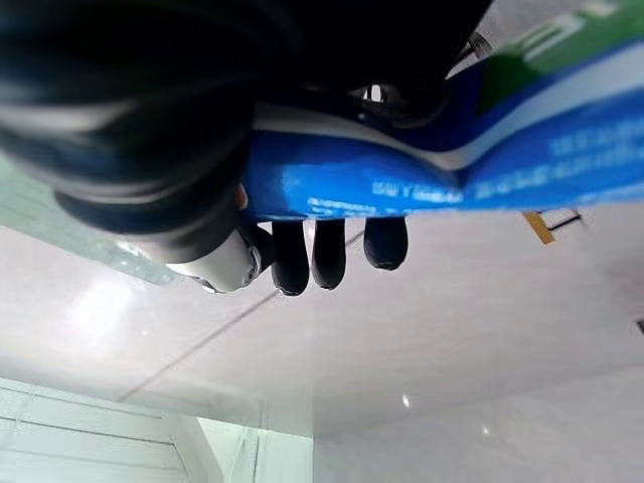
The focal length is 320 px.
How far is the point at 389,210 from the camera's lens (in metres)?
0.070

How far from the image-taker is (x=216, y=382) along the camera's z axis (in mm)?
935

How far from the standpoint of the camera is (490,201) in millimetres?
62

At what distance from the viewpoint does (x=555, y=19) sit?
60 mm

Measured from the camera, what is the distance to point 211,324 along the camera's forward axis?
0.693 metres

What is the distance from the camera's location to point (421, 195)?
0.066 metres

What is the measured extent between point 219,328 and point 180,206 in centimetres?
69.1

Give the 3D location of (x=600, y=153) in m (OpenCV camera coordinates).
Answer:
(0.046, -0.016, 0.049)

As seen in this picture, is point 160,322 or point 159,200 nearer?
point 159,200

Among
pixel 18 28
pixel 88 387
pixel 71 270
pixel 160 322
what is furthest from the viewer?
pixel 88 387

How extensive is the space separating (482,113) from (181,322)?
0.723 meters

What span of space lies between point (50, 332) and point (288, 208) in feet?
2.935

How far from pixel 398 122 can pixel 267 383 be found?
973mm

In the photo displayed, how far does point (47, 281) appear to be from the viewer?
58.9 cm

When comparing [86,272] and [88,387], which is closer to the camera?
[86,272]

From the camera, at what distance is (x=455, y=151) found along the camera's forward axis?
0.063m

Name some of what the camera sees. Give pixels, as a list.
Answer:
- tube (453, 171)

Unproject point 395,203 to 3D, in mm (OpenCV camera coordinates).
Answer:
(19, -11, 68)
